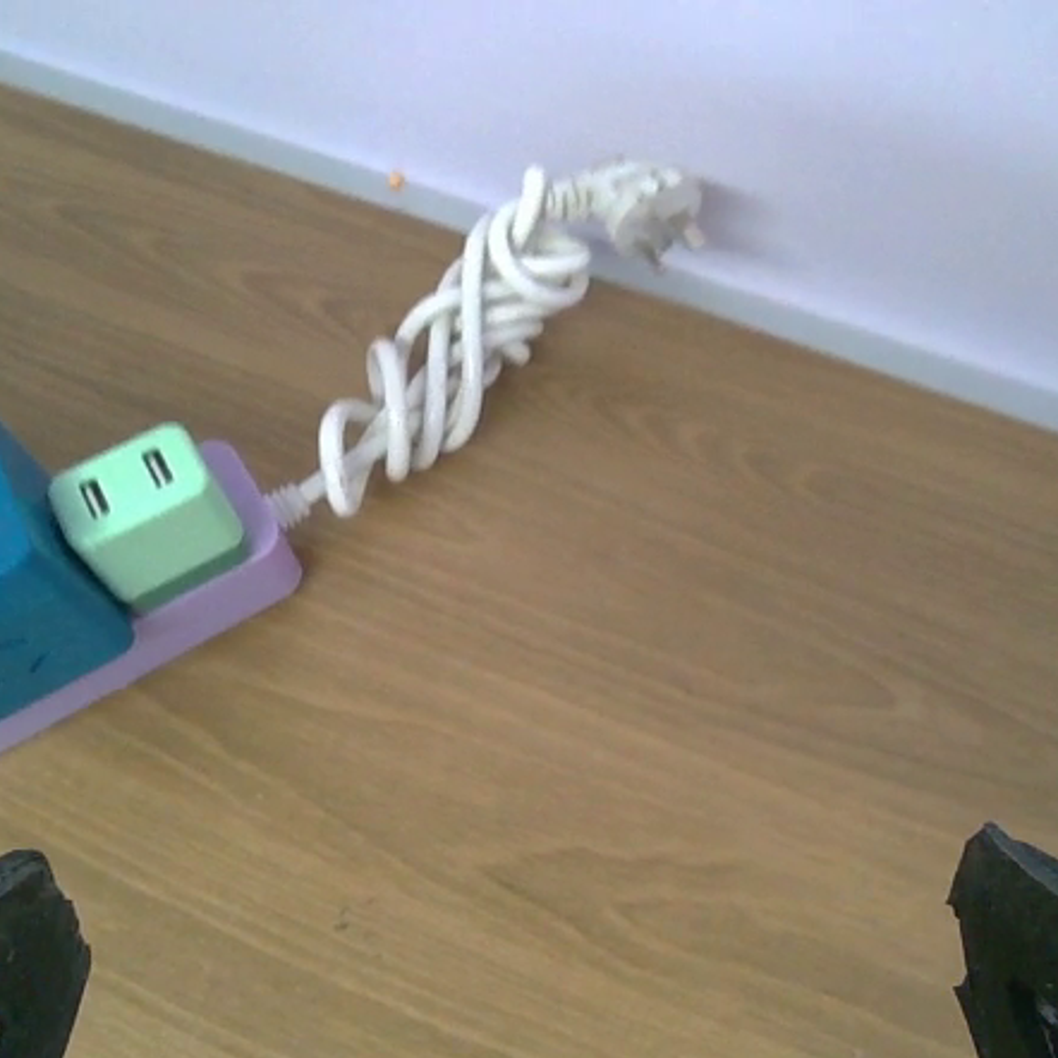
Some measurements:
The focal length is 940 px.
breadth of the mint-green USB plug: 3.9 centimetres.
